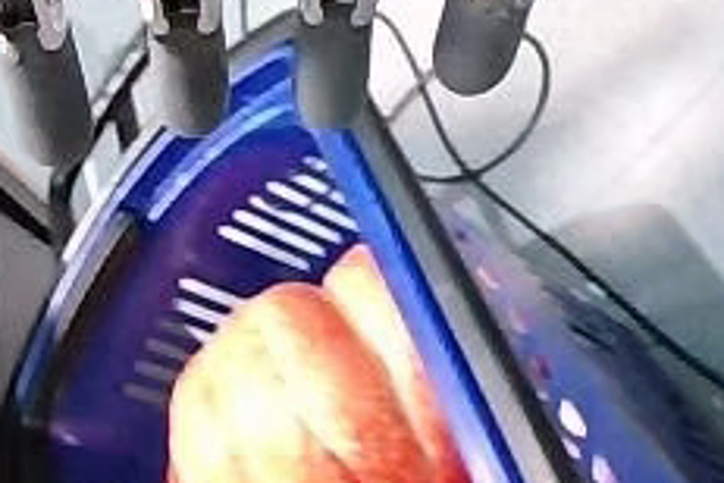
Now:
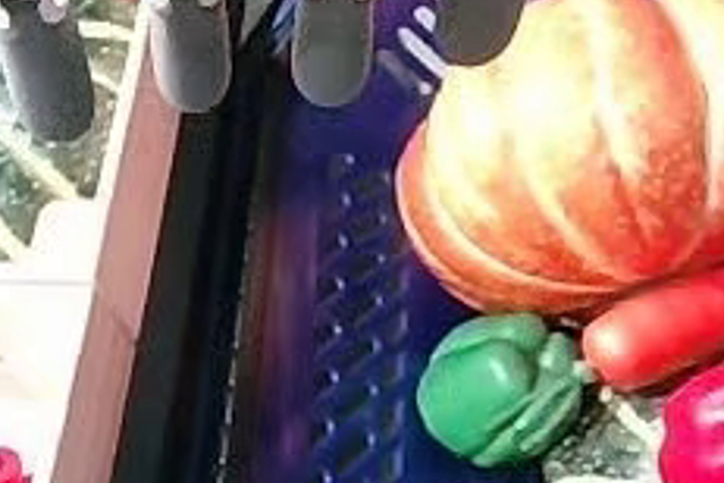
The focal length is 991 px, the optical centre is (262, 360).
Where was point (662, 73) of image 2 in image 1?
[340, 360]
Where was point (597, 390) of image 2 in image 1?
out of view
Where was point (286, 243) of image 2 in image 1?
out of view
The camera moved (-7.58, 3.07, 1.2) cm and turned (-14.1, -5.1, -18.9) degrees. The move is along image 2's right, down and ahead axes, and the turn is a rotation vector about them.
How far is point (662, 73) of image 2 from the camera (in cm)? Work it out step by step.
In image 1: (340, 360)
Lens distortion: small
With the camera's turn undone = (340, 360) rotated by (14.1, 5.1, 18.9) degrees = (468, 156)
Shift in x = 468 - 662 = -194 px
Pixels from centre = 468 - 262 = 206 px
Depth = (focal length * move right - pixels from centre * move ahead) / shift = (991 * (-7.58) - 206 * 1.2) / (-194) = (-7511.78 - 247.2) / (-194) = -7758.98 / (-194) = 40.0 cm
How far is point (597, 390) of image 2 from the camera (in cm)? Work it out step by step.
In image 1: out of view, so can't triangulate
Depth ~ 48.2 cm
